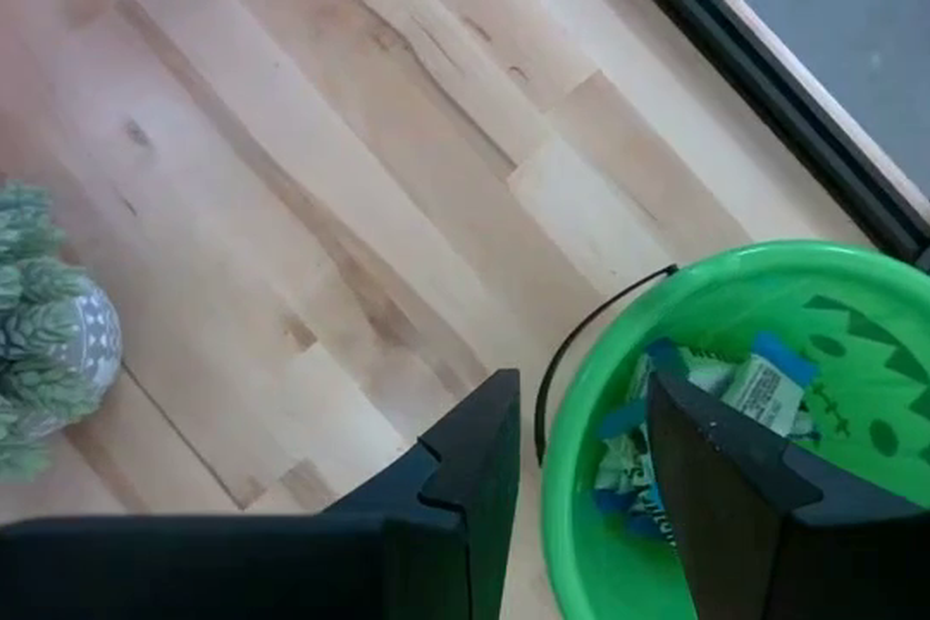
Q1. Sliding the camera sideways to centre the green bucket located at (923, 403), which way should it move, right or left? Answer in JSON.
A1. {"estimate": "right"}

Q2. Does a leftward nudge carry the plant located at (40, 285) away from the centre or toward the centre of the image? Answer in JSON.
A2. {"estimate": "away from the centre"}

